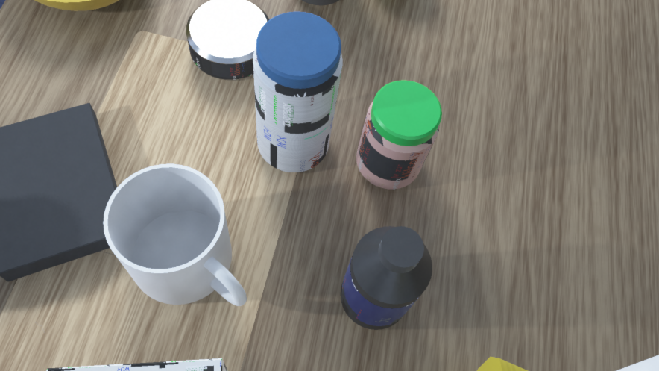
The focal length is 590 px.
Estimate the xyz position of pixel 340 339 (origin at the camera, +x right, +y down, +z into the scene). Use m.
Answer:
(0.009, 0.130, 0.502)

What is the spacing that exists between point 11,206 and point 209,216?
16.6cm

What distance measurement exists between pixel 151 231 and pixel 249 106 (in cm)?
15.8

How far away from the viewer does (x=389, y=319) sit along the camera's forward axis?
47.6 cm

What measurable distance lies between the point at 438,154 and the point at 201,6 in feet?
0.924

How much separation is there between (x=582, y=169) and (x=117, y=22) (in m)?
0.504

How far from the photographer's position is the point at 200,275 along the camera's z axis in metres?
0.457

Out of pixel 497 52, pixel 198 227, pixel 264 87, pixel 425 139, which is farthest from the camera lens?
pixel 497 52

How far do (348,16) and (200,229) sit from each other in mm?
294

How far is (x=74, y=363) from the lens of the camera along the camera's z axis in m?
0.476

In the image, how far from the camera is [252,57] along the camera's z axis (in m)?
0.582

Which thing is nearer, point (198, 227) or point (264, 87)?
point (264, 87)

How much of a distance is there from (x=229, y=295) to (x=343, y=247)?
115mm

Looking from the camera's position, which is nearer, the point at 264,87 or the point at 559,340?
the point at 264,87

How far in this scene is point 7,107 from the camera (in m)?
0.571

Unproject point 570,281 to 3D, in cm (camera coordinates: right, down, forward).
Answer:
(22.1, 8.8, 54.3)

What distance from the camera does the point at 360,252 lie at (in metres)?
0.437

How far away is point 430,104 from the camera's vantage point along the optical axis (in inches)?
19.54

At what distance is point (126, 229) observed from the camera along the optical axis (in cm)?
48.8

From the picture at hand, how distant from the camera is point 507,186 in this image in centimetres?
58.0

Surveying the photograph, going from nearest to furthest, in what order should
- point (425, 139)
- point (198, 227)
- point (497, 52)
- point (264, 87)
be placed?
1. point (264, 87)
2. point (425, 139)
3. point (198, 227)
4. point (497, 52)

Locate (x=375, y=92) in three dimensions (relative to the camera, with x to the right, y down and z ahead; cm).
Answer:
(4.8, -9.6, 61.5)
